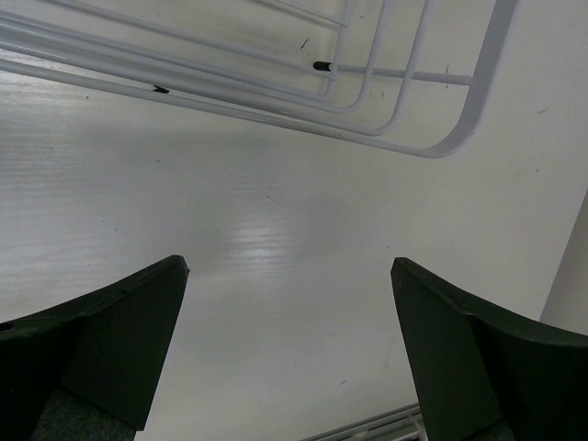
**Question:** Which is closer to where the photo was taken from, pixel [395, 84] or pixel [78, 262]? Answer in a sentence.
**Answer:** Out of pixel [395, 84] and pixel [78, 262], closest to the camera is pixel [78, 262].

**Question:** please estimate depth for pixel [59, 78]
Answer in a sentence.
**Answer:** Measured from the camera, pixel [59, 78] is 174 millimeters away.

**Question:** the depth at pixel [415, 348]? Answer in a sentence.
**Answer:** Pixel [415, 348] appears at a camera distance of 117 millimeters.

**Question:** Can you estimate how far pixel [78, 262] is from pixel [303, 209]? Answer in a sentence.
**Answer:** Measured point to point, pixel [303, 209] and pixel [78, 262] are 143 millimeters apart.

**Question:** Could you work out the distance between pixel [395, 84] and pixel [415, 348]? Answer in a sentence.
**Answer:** The distance from pixel [395, 84] to pixel [415, 348] is 191 millimeters.

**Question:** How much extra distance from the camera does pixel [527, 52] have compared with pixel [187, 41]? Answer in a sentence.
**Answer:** How much farther pixel [527, 52] is than pixel [187, 41] from the camera: 97 millimeters.

